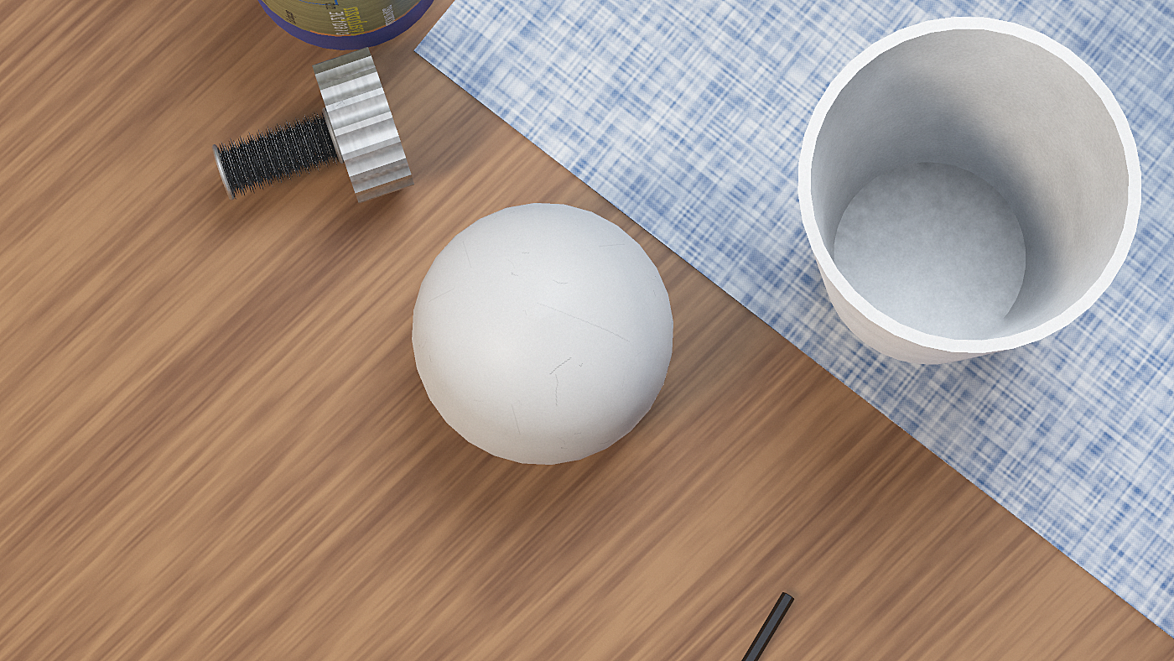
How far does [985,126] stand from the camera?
0.82 metres

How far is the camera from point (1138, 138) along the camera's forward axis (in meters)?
0.86

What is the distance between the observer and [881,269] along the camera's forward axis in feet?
2.79

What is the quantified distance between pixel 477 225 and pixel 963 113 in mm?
127

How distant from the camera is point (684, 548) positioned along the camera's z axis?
0.84 m

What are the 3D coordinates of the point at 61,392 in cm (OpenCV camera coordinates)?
(-13.9, 1.6, 85.0)

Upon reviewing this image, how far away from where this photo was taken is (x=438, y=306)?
31.43 inches

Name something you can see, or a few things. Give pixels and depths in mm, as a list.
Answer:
- bolt [339,135]: 823 mm

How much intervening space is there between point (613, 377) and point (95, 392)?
14.9 centimetres

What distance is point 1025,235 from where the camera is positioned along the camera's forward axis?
849mm

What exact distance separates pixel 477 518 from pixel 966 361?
136 mm

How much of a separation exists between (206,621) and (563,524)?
0.317 ft

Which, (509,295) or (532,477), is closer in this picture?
(509,295)

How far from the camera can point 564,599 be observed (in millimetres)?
841

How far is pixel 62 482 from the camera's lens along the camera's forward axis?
2.776ft

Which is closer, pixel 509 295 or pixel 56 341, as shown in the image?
pixel 509 295

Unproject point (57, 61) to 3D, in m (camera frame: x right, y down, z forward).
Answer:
(-0.143, -0.072, 0.865)
